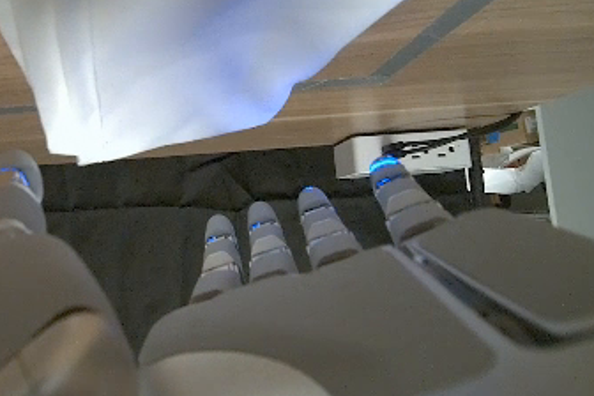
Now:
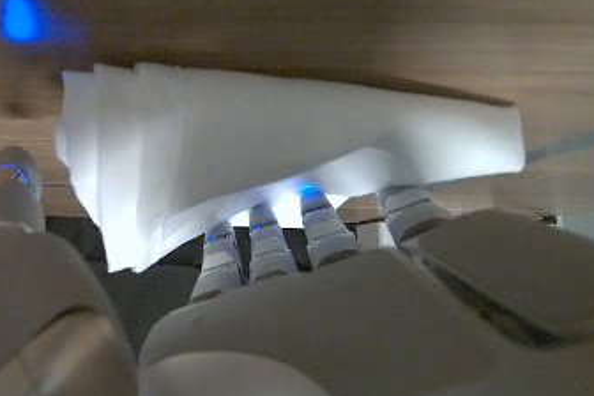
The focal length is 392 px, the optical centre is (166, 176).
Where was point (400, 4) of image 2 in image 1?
out of view
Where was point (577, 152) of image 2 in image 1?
out of view
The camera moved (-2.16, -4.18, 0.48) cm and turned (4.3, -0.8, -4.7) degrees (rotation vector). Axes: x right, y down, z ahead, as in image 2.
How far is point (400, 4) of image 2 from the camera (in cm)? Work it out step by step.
Same point in image 1: out of view, so can't triangulate
Estimated depth ≈ 8.1 cm
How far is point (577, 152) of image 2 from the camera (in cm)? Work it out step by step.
Same point in image 1: out of view, so can't triangulate
Estimated depth ≈ 18.7 cm
